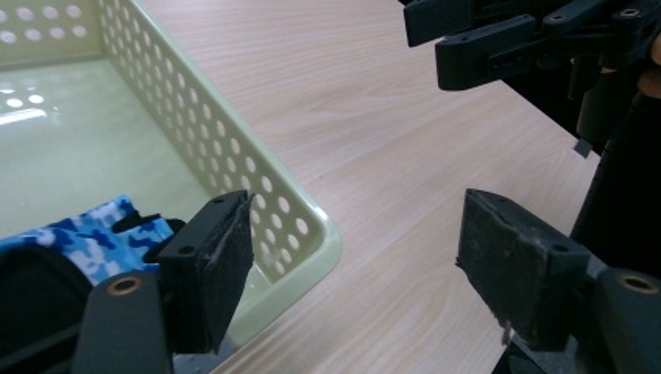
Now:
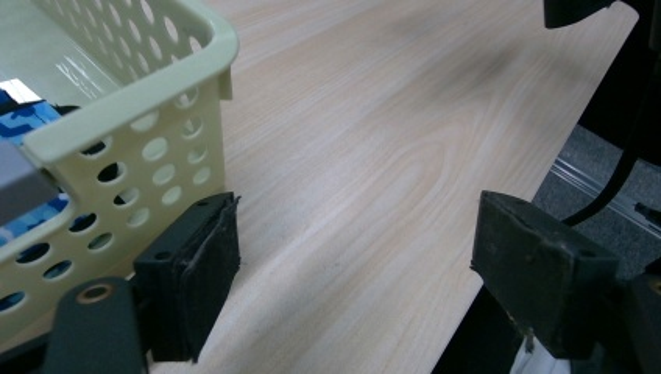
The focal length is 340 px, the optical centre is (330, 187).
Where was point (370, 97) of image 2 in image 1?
[396, 226]
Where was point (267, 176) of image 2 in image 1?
[313, 294]
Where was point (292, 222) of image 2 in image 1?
[330, 339]
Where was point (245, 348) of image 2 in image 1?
out of view
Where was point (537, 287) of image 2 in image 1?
on the gripper
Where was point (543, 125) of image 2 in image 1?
hidden
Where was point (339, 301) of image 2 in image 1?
out of view
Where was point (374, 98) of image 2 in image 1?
[399, 228]
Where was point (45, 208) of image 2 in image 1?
hidden
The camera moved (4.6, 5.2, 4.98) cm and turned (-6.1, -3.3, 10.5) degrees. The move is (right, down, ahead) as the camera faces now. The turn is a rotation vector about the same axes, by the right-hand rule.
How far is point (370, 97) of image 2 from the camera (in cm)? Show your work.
Match in image 1: (396, 226)
Lens distortion: small
Corrected for the turn = (396, 226) rotated by (6.1, 3.3, -10.5) degrees = (419, 176)
Parallax in y = 176 - 97 = 79 px
Pixels from centre = 176 - 187 = -11 px
Depth = (focal length · move down - pixels from centre · move ahead) / parallax = (340 · 5.2 - (-11) · 4.98) / 79 = (1768 - (-54.78)) / 79 = 1822.78 / 79 = 23.1 cm
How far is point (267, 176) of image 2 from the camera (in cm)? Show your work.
Match in image 1: (313, 294)
Lens distortion: small
Corrected for the turn = (313, 294) rotated by (6.1, 3.3, -10.5) degrees = (349, 255)
Parallax in x = 349 - 267 = 82 px
Pixels from centre = 349 - 330 = 19 px
Depth = (focal length · move right - pixels from centre · move ahead) / parallax = (340 · 4.6 - 19 · 4.98) / 82 = (1564 - 94.62) / 82 = 1469.38 / 82 = 17.9 cm
